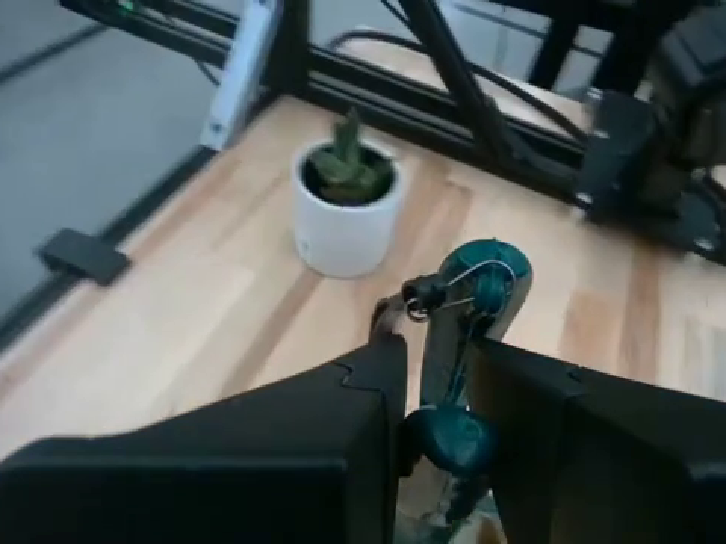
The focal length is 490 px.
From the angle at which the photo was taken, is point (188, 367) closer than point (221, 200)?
Yes

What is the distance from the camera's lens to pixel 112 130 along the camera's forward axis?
68.49 inches

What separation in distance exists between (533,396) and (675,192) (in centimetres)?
41.8

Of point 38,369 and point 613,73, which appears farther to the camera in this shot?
point 613,73

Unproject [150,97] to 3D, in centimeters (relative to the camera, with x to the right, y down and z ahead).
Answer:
(-79.0, -65.2, 187.4)

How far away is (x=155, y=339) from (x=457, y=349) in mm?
273

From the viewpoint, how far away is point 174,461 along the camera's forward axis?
0.038m

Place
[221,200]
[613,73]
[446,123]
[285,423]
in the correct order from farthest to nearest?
1. [613,73]
2. [446,123]
3. [221,200]
4. [285,423]

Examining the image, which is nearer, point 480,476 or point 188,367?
point 480,476

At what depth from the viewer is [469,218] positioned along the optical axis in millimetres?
423

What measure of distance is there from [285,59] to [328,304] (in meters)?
0.259

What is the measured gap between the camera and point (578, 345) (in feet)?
1.162

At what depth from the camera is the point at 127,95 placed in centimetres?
186.7

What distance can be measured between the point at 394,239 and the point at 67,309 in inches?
9.31

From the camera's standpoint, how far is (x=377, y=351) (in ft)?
0.298

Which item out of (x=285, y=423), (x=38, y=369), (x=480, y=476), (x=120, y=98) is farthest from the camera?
(x=120, y=98)

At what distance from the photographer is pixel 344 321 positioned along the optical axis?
0.349m

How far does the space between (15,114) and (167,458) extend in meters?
2.142

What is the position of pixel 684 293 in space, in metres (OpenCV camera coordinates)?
(0.269, 0.018, 0.394)

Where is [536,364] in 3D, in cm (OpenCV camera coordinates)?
(2.8, 1.5, 7.8)

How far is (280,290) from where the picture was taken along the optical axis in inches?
14.16

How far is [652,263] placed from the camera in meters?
0.411

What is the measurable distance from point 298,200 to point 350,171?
3.9 cm
